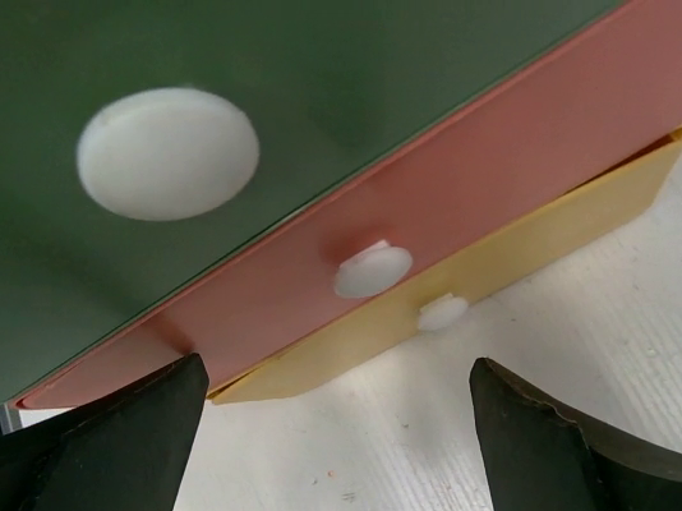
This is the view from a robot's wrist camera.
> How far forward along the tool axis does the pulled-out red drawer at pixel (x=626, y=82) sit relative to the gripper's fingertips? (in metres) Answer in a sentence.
In the pointing direction, the distance still to close between the jaws and the pulled-out red drawer is 0.023 m.
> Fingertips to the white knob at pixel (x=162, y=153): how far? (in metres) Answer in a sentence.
The distance from the fingertips to the white knob at pixel (x=162, y=153) is 0.096 m.
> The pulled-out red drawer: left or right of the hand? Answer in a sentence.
To reach the pulled-out red drawer, the hand has to go right.
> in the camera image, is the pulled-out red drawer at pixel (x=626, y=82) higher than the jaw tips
Yes.
